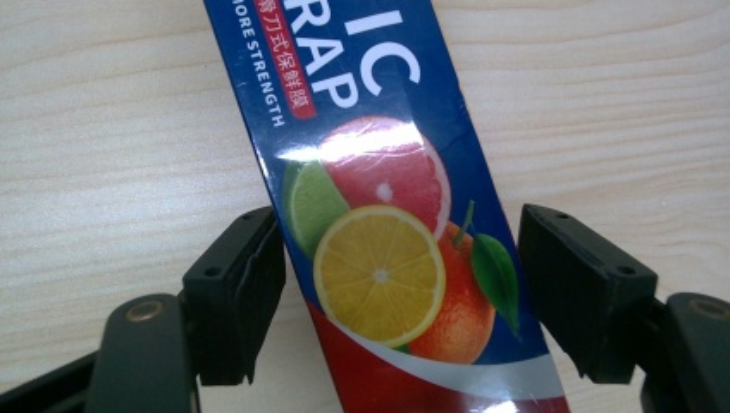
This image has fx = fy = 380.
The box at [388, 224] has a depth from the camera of 0.077 m.
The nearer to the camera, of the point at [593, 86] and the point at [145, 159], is the point at [145, 159].
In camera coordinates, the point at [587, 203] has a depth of 0.152 m.
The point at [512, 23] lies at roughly 0.149 m from the camera.
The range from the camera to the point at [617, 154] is 0.155 m.
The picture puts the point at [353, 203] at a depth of 0.078 m.
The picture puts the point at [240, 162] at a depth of 0.131 m.
